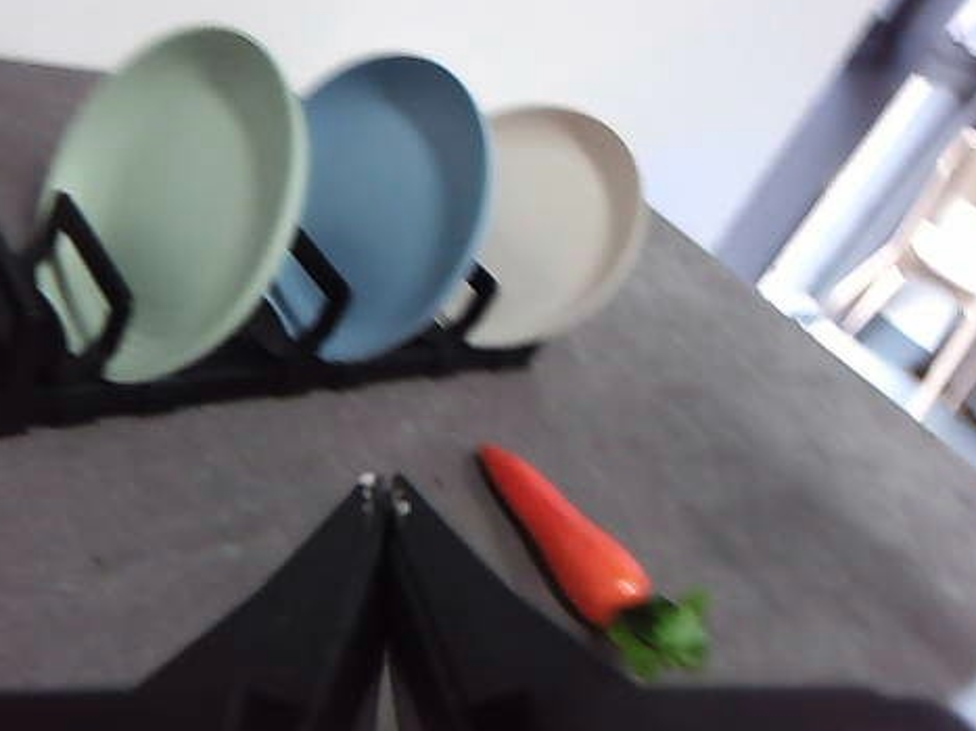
<question>Is the rack at (40, 383) inside 20 centimetres of the manipulator's finger tips?</question>
<answer>nope</answer>
<question>Shift needed to aim at the carrot at (602, 581), excluding any forward motion? Tell me briefly.</question>
<answer>That's 11.8 centimetres right and 24.2 centimetres down.</answer>
<question>What's the depth to the carrot at (602, 581)? Tell me briefly.</question>
<answer>Depth: 51.3 centimetres.</answer>
